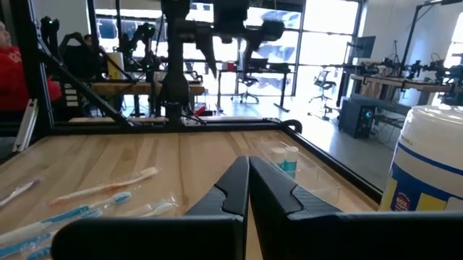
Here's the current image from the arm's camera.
To reach the toothbrush near x=26, y=231, the hand has to go left.
Looking down the gripper's axis, the fingertips are behind the toothbrush near x=26, y=231 by 146 millimeters.
Seen from the hand camera, aiming at the toothbrush near x=26, y=231 calls for a shift down.
